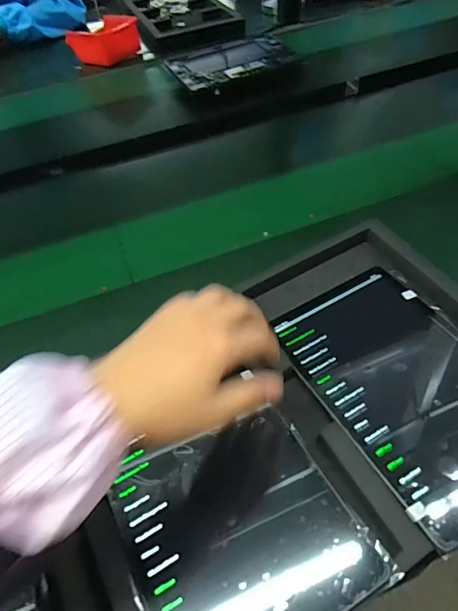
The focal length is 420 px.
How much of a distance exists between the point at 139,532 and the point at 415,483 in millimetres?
230

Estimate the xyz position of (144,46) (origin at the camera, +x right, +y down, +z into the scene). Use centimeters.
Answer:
(-20.6, -62.6, 101.2)

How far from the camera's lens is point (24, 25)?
1.03 meters

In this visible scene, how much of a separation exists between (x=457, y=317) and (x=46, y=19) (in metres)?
1.17

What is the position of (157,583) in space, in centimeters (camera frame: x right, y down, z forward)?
(-5.5, 21.2, 32.0)

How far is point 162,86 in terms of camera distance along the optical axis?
1.00 meters

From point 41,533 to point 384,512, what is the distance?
26.0 centimetres

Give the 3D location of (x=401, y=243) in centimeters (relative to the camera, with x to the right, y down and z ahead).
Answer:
(20.8, -7.4, 50.4)

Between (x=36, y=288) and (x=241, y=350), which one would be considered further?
(x=36, y=288)

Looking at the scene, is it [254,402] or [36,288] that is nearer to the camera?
[254,402]

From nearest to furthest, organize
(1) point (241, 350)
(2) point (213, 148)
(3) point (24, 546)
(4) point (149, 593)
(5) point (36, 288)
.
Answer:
(3) point (24, 546), (1) point (241, 350), (4) point (149, 593), (5) point (36, 288), (2) point (213, 148)

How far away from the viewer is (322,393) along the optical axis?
0.40 m

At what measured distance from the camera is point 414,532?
32.4 centimetres

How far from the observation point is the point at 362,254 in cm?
51.2

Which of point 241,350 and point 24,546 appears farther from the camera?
point 241,350

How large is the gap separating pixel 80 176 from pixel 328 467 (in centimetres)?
62.8

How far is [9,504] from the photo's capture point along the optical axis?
197 millimetres

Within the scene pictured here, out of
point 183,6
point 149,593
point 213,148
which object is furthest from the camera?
point 183,6

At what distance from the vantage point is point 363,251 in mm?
514

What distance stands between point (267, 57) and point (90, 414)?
2.924 feet

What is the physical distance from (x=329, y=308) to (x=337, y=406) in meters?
0.12

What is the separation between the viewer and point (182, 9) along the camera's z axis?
1.10m

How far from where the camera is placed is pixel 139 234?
590 millimetres
